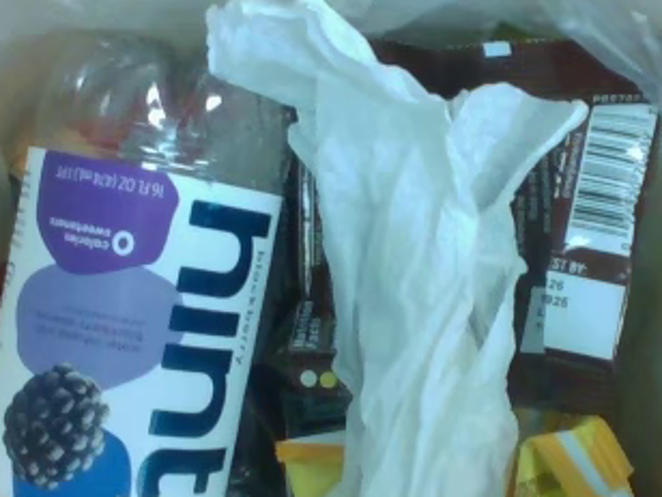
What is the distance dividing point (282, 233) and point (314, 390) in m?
0.05

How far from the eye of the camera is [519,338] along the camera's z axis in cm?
34.6

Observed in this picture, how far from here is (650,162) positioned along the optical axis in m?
0.35

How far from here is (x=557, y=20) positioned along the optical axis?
0.35 meters

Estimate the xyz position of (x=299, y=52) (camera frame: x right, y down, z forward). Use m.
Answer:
(-0.008, -0.052, 0.347)

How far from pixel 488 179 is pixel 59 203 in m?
0.12

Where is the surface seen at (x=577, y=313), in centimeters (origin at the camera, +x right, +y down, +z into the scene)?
(6.6, 1.7, 34.4)

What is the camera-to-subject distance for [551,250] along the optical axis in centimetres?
34.7

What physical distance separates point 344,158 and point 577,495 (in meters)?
0.11

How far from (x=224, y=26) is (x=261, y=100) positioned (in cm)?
2.7

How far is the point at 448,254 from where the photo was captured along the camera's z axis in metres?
0.34

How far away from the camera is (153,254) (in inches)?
13.62

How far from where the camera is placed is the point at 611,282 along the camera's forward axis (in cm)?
34.6

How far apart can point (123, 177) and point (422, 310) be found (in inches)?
3.45

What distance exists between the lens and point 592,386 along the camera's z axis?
1.132 feet

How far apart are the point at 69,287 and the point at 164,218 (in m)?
0.03

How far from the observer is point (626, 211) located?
348 millimetres

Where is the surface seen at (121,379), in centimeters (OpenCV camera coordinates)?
(-5.6, 3.5, 34.6)
